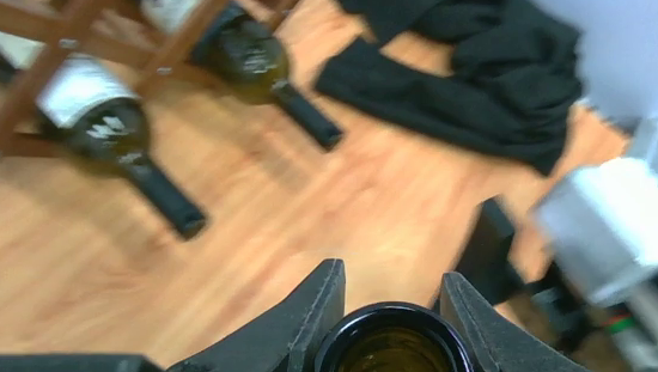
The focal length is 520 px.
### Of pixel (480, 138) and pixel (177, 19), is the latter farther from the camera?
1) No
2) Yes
1

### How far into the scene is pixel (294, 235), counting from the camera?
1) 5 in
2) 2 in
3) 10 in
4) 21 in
4

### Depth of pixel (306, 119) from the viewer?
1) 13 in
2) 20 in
2

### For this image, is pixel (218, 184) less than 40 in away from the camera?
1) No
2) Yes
2

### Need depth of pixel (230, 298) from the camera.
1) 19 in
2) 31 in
1

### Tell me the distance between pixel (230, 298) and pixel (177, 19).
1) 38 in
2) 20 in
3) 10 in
3

